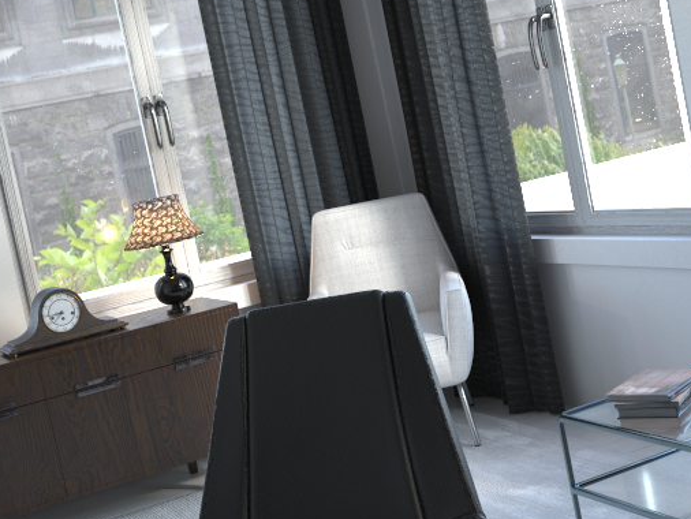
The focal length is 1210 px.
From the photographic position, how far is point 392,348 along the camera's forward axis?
230 cm

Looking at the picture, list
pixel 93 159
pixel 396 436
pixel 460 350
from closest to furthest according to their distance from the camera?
pixel 396 436
pixel 460 350
pixel 93 159

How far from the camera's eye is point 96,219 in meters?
4.40

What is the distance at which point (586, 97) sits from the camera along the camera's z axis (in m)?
3.93

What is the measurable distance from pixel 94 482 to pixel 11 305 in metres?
0.76

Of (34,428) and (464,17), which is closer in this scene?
(34,428)

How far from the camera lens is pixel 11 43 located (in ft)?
13.9

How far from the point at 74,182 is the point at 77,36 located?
535mm

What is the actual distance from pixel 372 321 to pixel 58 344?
75.0 inches

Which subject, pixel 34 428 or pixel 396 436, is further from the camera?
pixel 34 428

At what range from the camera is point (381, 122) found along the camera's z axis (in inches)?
192

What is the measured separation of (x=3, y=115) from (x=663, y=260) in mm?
2297

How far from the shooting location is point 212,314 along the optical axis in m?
4.06

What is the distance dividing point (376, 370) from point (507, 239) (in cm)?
201

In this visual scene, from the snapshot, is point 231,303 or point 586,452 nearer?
point 586,452

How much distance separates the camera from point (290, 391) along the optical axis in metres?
2.33

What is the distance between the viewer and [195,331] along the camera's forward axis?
13.2ft

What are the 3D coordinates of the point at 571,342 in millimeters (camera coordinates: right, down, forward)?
(772, 282, 4222)

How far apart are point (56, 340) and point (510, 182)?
1596 mm

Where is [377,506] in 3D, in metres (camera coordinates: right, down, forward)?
(0.06, 0.45, 2.24)

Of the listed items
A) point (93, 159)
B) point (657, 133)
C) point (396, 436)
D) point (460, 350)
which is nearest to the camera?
point (396, 436)

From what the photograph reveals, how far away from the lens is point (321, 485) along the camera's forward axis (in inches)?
89.6

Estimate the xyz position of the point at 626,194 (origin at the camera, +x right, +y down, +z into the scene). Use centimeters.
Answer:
(88, -21, 387)
